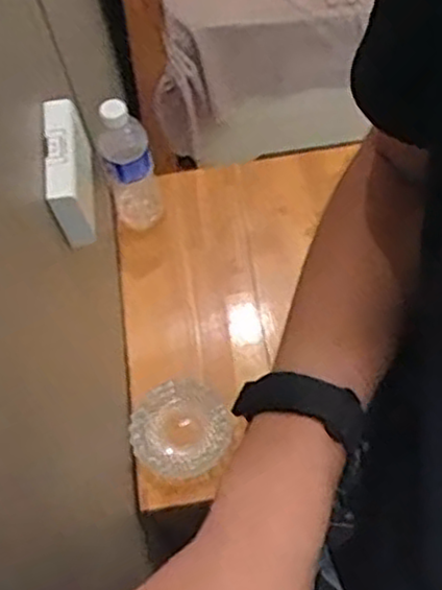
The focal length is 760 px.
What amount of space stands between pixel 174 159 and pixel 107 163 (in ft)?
2.05

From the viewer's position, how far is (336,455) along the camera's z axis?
0.37 m

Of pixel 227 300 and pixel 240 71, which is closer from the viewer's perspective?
pixel 227 300

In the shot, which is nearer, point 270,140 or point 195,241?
point 195,241

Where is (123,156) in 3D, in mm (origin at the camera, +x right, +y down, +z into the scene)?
(-133, -190, 1055)

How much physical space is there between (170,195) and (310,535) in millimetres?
821

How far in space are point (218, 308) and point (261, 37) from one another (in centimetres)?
58.5

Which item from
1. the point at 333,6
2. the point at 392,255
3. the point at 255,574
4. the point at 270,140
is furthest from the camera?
the point at 270,140

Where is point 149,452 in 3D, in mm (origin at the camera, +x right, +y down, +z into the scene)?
(-90, 200, 973)

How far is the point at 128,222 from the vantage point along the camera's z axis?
3.668 ft

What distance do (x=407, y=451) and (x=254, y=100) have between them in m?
1.28

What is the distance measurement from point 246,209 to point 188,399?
29.4cm

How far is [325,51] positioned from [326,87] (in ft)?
0.37

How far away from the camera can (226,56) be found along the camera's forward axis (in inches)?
54.96

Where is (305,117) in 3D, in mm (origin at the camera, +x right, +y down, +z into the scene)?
(186, -388, 1653)

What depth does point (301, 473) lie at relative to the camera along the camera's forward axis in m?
0.36

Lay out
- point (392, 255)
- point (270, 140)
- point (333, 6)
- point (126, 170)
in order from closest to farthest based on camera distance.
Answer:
point (392, 255), point (126, 170), point (333, 6), point (270, 140)

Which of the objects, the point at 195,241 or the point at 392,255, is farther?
the point at 195,241

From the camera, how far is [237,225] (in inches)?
43.70

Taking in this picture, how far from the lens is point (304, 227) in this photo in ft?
3.67

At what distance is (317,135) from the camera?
1711 mm

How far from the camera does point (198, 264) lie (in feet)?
3.61

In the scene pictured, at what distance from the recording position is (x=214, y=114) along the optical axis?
5.052 feet
